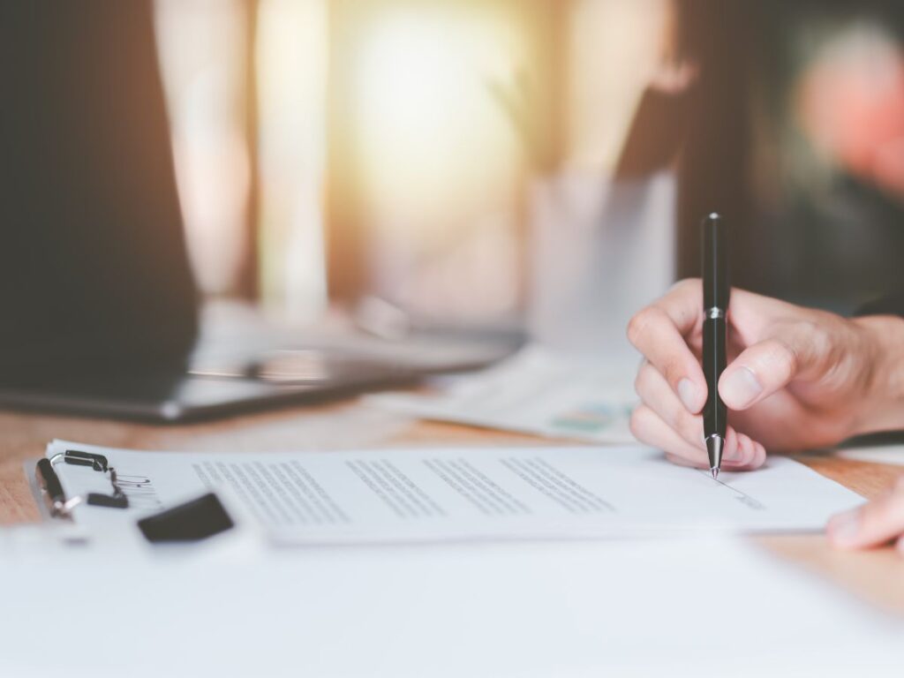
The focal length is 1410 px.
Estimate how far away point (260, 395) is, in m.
0.719
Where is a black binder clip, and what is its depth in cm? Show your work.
Location: (188, 521)
Edge pixels: (141, 531), (227, 513)
Span in pixels = sqrt((227 - 141)**2 + (531 - 513)**2) = 88 px
True span ~ 3.0 cm
Depth = focal length * true span / span in pixels = 1410 * 3.0 / 88 = 48.1 cm
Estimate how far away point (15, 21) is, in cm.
82.6
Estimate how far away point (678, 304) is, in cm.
63.1
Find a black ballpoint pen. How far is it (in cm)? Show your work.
Location: (715, 335)
Edge pixels: (715, 213), (715, 477)
Span in pixels = 477 - 213 = 264 px
True span ~ 11.1 cm
Depth = focal length * true span / span in pixels = 1410 * 11.1 / 264 = 59.3 cm
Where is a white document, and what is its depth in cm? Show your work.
Location: (464, 492)
Edge pixels: (66, 485), (857, 498)
Span in pixels = sqrt((857 - 66)**2 + (498 - 485)**2) = 791 px
True span ~ 29.6 cm
Depth = focal length * true span / span in pixels = 1410 * 29.6 / 791 = 52.8 cm
